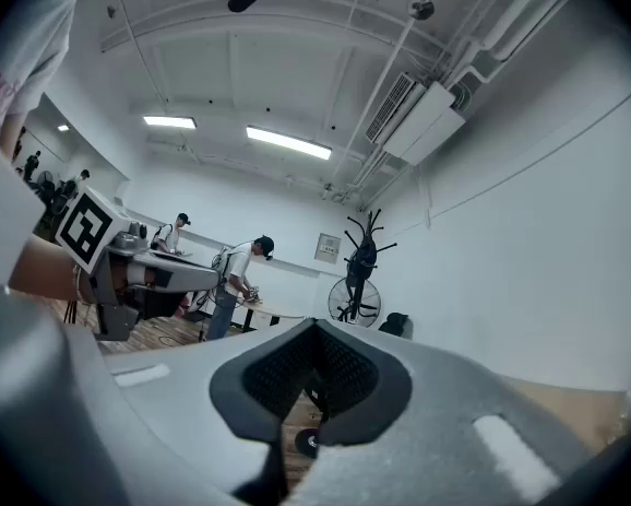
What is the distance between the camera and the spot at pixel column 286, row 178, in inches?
117.9 inches, roughly.
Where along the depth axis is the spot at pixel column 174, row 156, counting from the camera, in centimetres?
269.2 centimetres or so.
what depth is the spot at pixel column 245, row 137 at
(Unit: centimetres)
Approximately 232.4 centimetres.
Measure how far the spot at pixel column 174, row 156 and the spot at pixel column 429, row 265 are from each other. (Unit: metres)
Around 5.115 metres, point to point.
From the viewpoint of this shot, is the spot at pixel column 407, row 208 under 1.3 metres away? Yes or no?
No
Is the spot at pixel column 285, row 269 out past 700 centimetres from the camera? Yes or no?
No
